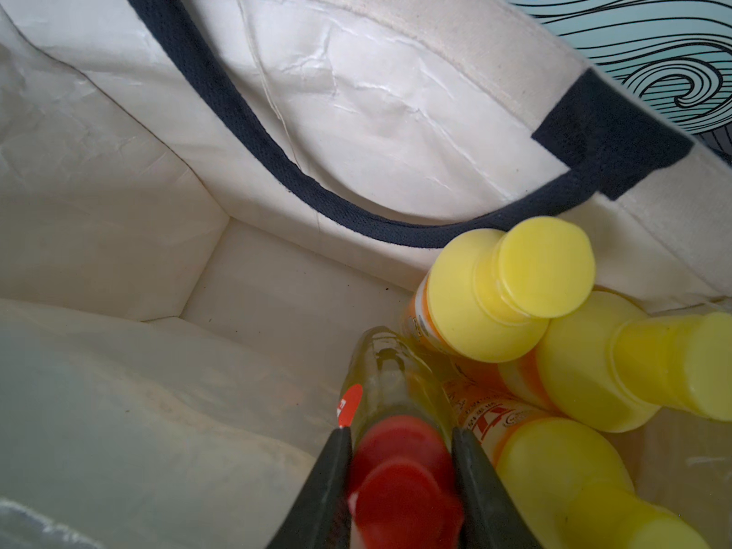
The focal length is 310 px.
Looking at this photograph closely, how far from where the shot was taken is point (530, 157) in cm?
11.2

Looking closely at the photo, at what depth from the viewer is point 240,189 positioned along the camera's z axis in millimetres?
260

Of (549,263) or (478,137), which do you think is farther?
(478,137)

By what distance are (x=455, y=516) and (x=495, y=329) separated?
6.0cm

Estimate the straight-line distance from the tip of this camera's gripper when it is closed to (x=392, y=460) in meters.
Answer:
0.03

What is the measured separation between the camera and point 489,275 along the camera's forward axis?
95 mm

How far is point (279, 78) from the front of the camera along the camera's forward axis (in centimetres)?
14.6

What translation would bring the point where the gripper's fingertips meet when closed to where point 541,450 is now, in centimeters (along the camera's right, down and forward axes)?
(5.2, 0.9, 1.0)

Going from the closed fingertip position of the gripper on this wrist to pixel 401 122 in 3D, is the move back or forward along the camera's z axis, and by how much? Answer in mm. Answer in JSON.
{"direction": "forward", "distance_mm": 43}

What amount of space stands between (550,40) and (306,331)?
0.27m

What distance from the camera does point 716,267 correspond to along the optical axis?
0.09m

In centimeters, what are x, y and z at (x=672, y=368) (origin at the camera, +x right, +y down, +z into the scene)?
(9.0, 2.6, 8.1)

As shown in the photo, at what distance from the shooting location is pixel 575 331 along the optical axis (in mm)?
112

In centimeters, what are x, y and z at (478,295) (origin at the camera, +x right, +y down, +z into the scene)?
(4.0, 0.7, 10.5)

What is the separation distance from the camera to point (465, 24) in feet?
0.33

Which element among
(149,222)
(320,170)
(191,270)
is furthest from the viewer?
(191,270)

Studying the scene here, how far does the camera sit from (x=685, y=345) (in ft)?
0.26

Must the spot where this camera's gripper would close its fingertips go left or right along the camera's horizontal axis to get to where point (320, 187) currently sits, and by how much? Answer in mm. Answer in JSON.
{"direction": "left", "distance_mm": 38}

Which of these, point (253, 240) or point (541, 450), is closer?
point (541, 450)

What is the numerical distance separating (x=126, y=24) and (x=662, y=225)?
8.74 inches

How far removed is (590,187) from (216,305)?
0.31 meters

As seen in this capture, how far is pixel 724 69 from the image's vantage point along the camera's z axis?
0.966 feet

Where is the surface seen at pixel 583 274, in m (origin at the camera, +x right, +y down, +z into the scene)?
(0.062, 0.000, 0.082)

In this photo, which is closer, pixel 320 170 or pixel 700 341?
pixel 700 341

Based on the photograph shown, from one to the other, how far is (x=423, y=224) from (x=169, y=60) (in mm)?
143

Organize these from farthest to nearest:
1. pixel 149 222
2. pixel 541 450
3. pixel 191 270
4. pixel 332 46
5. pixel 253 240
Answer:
pixel 253 240
pixel 191 270
pixel 149 222
pixel 332 46
pixel 541 450

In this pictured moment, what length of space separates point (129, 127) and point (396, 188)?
0.556ft
